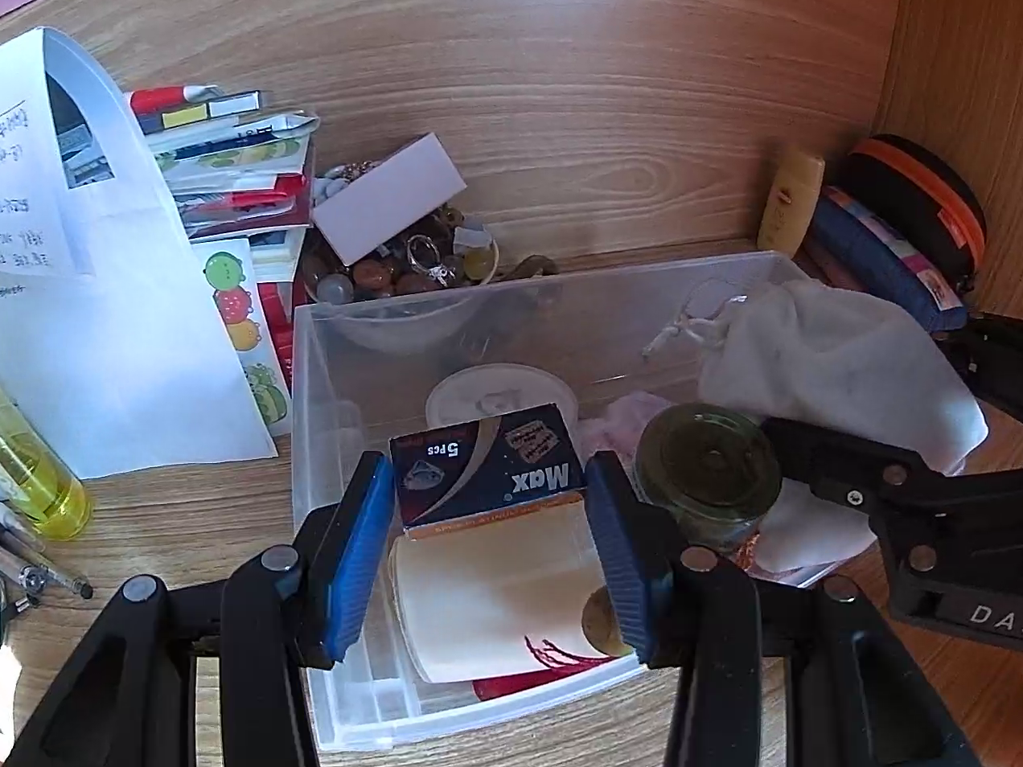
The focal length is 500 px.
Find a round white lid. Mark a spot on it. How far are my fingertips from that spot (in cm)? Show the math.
Where the fingertips would meet: pixel (489, 469), depth ≈ 13.1 cm
Round white lid: pixel (479, 391), depth ≈ 21.5 cm
Ahead = object depth - fingertip depth = 21.5 - 13.1 = 8.4 cm
Right of the fingertips ≈ -0.5 cm
Down from the fingertips ≈ -1.3 cm
Straight-line distance = √(ahead² + right² + down²) = √(8.4² + (-0.5)² + (-1.3)²) = 8.5 cm
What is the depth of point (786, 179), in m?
0.333
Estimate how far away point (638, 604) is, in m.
0.072
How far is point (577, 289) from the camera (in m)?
0.223
